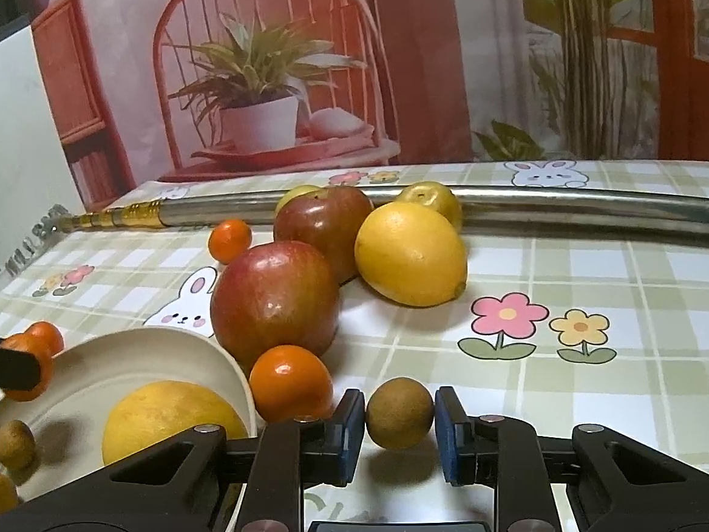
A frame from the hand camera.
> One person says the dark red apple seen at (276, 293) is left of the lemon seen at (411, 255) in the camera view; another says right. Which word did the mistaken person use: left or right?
right
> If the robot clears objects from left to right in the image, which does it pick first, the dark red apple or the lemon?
the dark red apple
